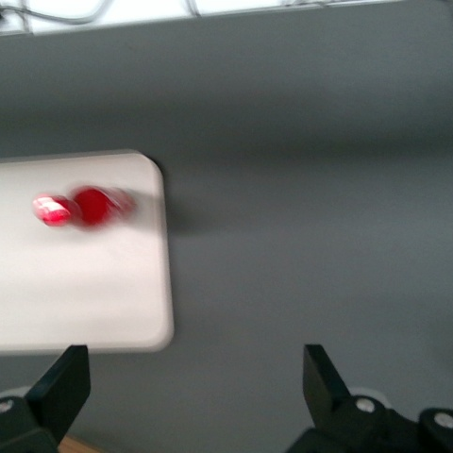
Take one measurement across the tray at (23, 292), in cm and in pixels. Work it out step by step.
Real size ≈ 27.9 cm
Edge pixels: (36, 158), (42, 352)
Size in the image = √((42 − 36)² + (352 − 158)²) = 194 px
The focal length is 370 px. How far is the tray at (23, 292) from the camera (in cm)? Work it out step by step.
Distance = focal length × real size ÷ size in the image = 370 × 27.9 ÷ 194 = 53.2 cm
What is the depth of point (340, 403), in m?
0.099
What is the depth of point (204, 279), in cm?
51.3
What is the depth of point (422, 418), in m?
0.091
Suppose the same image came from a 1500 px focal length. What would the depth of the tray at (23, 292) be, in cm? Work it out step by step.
Distance = focal length × real size ÷ size in the image = 1500 × 27.9 ÷ 194 = 215.7 cm
